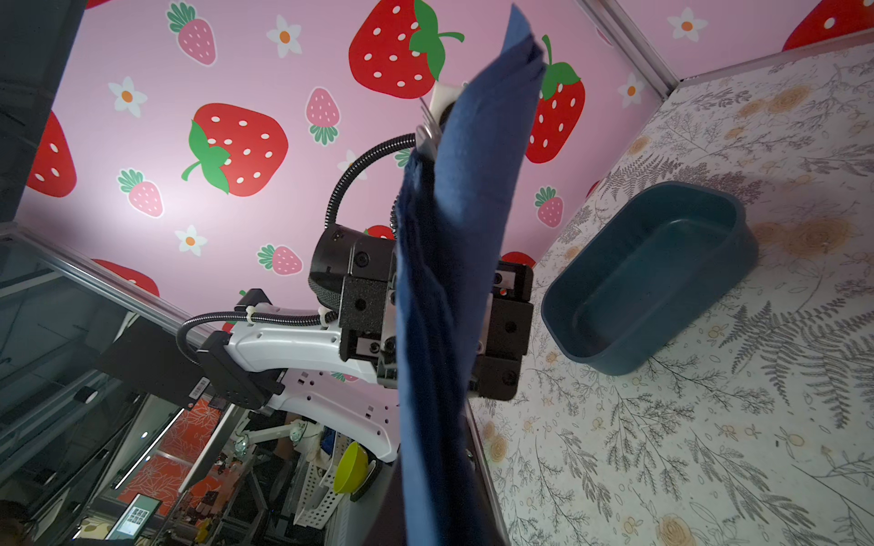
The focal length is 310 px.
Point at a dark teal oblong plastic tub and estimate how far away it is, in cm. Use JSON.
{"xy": [675, 249], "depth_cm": 41.8}
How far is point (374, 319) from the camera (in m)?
0.162
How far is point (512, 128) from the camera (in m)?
0.078
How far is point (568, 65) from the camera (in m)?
0.640
